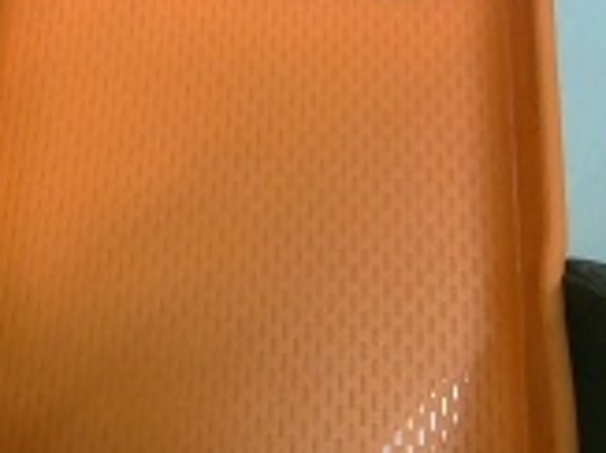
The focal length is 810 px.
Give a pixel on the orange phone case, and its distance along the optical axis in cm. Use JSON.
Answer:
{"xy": [247, 317], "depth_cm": 9.3}

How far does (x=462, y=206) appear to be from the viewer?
0.099 metres

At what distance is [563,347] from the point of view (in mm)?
91

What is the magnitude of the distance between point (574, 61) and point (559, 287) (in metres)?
0.148

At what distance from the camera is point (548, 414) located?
9.1 centimetres

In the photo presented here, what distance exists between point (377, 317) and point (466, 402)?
0.044 feet

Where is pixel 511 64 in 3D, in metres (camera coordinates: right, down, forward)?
(0.024, -0.019, 0.104)

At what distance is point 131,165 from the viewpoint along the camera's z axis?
97mm

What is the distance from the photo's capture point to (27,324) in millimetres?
89

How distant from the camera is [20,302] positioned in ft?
0.293

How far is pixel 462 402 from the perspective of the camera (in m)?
0.094

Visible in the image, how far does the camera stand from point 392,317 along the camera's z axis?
0.095m

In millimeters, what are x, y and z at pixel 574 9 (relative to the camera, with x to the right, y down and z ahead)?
(70, -57, 235)
